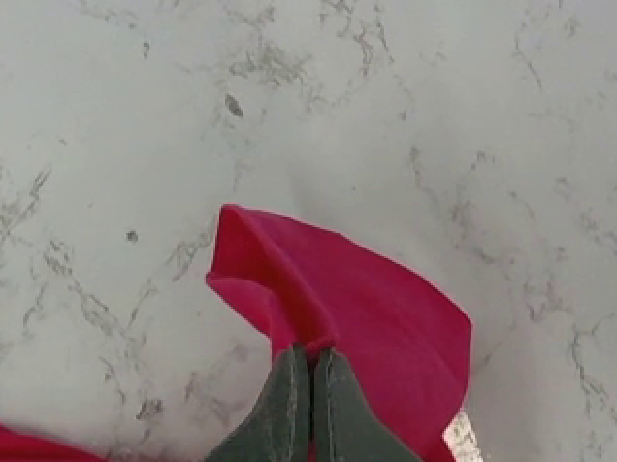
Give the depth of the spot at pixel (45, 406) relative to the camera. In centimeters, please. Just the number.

35.7

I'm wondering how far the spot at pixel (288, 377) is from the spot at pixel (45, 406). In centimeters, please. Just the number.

26.6

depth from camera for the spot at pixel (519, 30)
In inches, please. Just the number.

14.5

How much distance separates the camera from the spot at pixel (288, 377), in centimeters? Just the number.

12.7

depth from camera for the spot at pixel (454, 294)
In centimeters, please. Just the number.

34.8

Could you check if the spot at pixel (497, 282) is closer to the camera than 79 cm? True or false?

true

